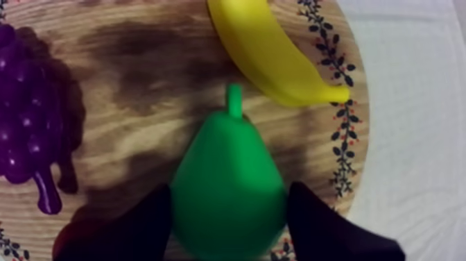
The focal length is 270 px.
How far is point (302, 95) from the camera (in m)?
0.146
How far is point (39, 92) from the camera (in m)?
0.104
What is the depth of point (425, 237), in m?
0.223
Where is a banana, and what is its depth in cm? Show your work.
Pixel: (270, 55)
Edge pixels: (247, 78), (290, 38)
Apparent size = √((290 - 247)² + (78 - 38)²) = 59 px
Physical size ≈ 3.2 cm
Depth = focal length × physical size / apparent size = 270 × 3.2 / 59 = 14.6 cm
